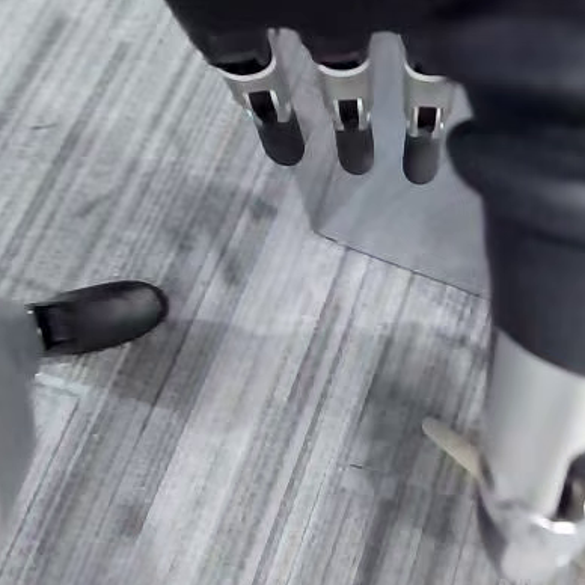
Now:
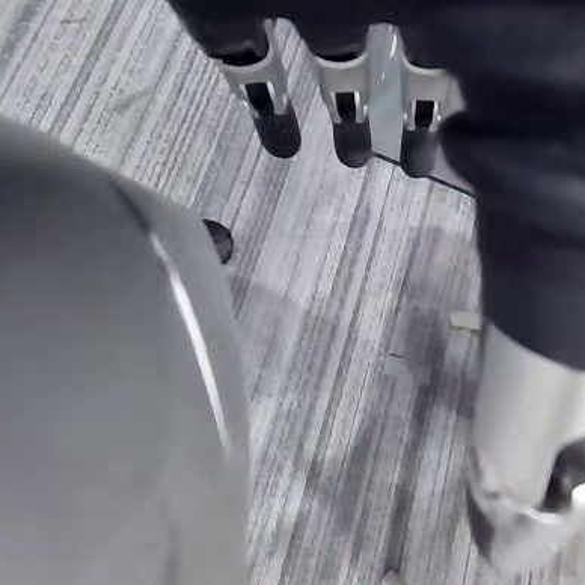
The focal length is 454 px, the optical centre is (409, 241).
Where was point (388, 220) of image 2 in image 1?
[359, 317]
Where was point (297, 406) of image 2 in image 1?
[241, 520]
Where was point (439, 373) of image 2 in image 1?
[405, 486]
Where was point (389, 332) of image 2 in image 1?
[351, 440]
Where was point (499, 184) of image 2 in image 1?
on the gripper
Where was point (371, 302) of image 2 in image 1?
[333, 407]
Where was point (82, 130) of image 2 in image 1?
[43, 236]
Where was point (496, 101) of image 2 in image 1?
on the gripper
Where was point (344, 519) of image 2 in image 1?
out of view
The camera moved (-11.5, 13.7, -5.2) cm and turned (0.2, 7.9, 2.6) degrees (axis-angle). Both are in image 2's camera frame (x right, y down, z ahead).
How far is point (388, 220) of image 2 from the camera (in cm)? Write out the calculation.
Match in image 1: (359, 317)
Lens distortion: small
With the camera's turn undone = (359, 317) rotated by (-0.2, -7.9, -2.6) degrees = (298, 324)
Parallax in y = 324 - 220 = 104 px
Pixels from centre = 324 - 241 = 83 px
Depth = (focal length * move down - pixels from centre * move ahead) / parallax = (454 * 13.7 - 83 * (-5.2)) / 104 = (6219.8 - (-431.6)) / 104 = 6651.4 / 104 = 64.0 cm
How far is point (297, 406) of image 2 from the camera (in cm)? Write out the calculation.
Match in image 1: (241, 520)
Lens distortion: small
With the camera's turn undone = (241, 520) rotated by (-0.2, -7.9, -2.6) degrees = (179, 549)
Parallax in y = 549 - 406 = 143 px
Pixels from centre = 549 - 241 = 308 px
Depth = (focal length * move down - pixels from centre * move ahead) / parallax = (454 * 13.7 - 308 * (-5.2)) / 143 = (6219.8 - (-1601.6)) / 143 = 7821.4 / 143 = 54.7 cm
